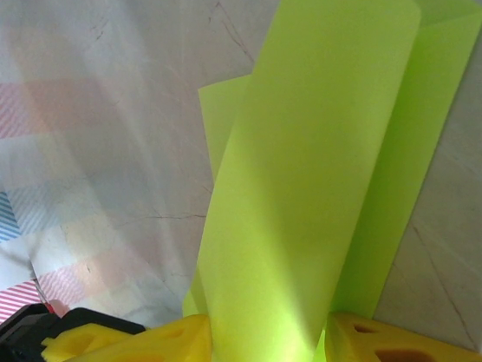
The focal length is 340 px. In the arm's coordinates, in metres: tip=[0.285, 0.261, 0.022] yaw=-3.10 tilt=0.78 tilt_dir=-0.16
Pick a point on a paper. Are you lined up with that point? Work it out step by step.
Paper: at (310, 167)
Where the gripper would land, going straight down: (268, 332)
Error right in the image ≈ 0.010 m
Error up in the image ≈ 0.046 m
Image right, in the arm's axes = (cos(yaw), sin(yaw)) = (cos(-3.10), sin(-3.10)) = (-0.999, -0.042)
Image up, in the arm's axes = (-sin(yaw), cos(yaw)) = (0.042, -0.999)
Move = error right * image right + error up * image up = 0.010 * (-0.999, -0.042) + 0.046 * (0.042, -0.999) = (-0.008, -0.046) m
Target = tip + move = (0.285, 0.261) + (-0.008, -0.046) = (0.277, 0.215) m
Distance to move = sqrt((-0.008)^2 + (-0.046)^2) = 0.047 m
Lined up (within 0.02 m)? 0.047 >= 0.02, so no
